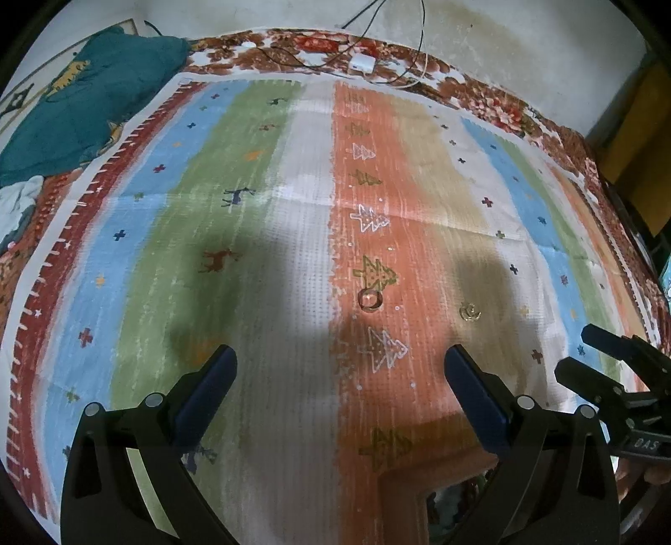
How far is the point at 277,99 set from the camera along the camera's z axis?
0.380 m

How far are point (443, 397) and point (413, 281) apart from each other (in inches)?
4.37

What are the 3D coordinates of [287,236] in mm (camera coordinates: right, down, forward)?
(-49, -38, 236)

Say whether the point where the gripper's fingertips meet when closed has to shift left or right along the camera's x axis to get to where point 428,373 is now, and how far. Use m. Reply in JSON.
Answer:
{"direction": "right", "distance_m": 0.074}

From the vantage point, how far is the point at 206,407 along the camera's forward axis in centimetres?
7.5

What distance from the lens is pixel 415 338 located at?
0.210m

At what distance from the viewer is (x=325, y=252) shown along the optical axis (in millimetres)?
236

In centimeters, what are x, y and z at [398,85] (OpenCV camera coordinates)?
(15.1, -50.0, 52.3)

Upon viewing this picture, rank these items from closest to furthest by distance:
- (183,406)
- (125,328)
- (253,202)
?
(183,406) → (125,328) → (253,202)

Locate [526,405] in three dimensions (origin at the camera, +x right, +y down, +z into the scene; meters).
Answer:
(0.060, 0.041, 0.059)

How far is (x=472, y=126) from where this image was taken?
0.499 meters

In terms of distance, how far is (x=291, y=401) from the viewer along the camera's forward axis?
165 millimetres

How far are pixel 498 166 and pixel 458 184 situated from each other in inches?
7.09

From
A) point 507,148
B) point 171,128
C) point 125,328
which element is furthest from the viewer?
point 507,148

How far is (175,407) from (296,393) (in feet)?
0.385

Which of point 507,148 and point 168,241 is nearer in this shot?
point 168,241

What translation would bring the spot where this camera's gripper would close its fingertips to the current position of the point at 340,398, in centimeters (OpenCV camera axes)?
(0.1, 5.3, 4.2)

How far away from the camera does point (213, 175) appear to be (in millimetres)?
260

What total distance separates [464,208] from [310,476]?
34.6cm

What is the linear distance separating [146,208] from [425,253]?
314mm

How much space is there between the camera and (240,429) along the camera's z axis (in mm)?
145

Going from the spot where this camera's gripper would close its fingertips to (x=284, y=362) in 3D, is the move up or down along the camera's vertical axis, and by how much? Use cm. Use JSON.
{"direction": "down", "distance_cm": 2.8}

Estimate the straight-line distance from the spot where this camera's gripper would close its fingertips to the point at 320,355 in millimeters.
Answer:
63

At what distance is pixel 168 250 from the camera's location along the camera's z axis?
203 millimetres

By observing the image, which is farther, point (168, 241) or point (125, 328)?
point (168, 241)

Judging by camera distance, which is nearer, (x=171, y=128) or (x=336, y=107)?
(x=171, y=128)

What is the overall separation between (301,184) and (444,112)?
1.546ft
